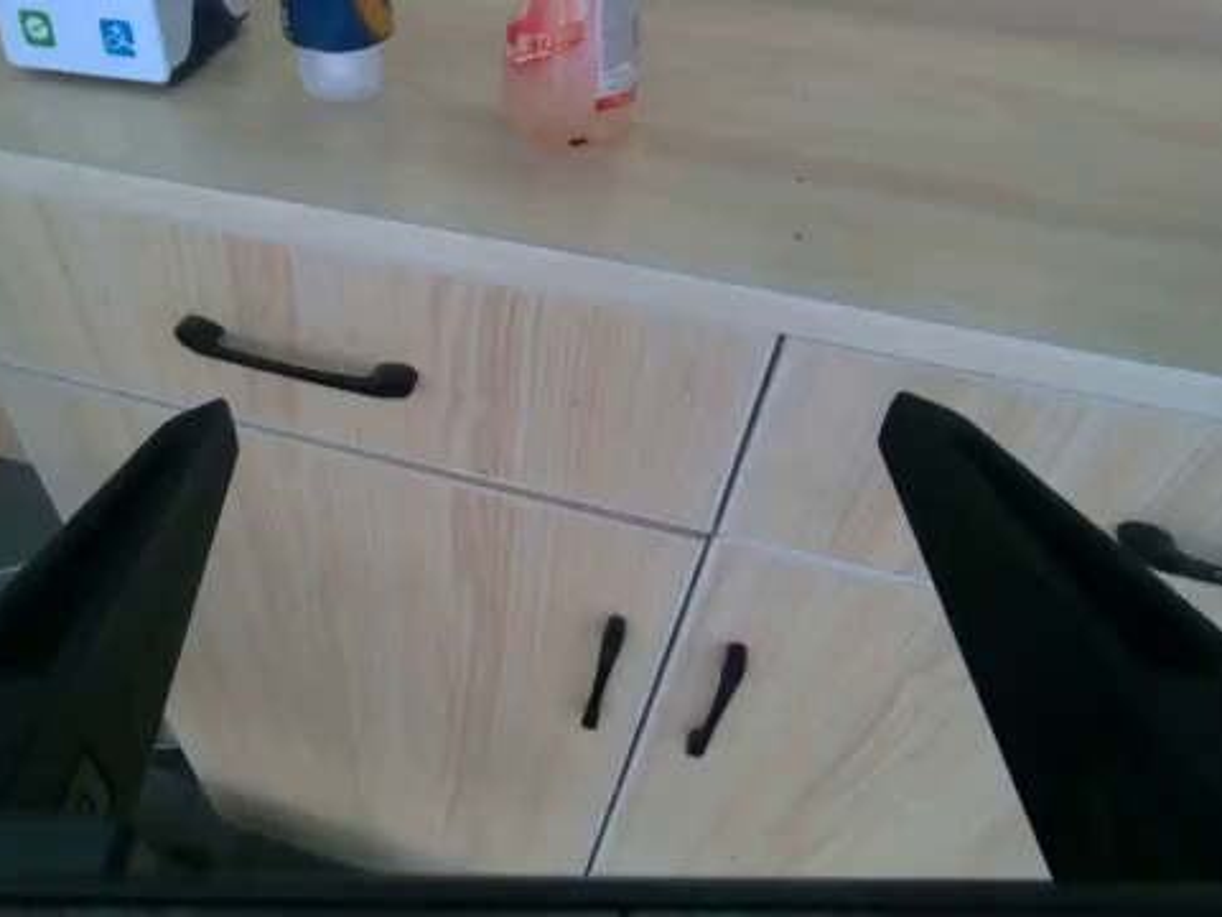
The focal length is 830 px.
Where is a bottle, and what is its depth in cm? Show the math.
Location: (571, 36)
Edge pixels: (505, 73), (637, 73)
Apparent span = 637 - 505 = 132 px
Real span: about 6.1 cm
Depth = focal length * real span / apparent span = 830 * 6.1 / 132 = 38.4 cm
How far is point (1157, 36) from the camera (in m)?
0.515
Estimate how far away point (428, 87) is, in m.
0.446
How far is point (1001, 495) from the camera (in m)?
0.098
